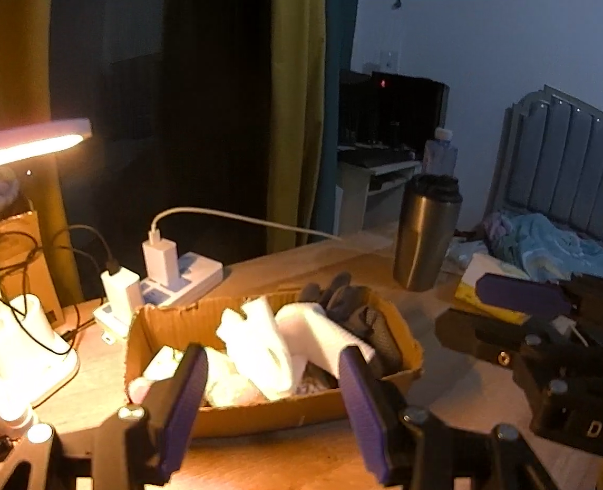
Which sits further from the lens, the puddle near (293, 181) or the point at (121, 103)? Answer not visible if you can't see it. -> not visible
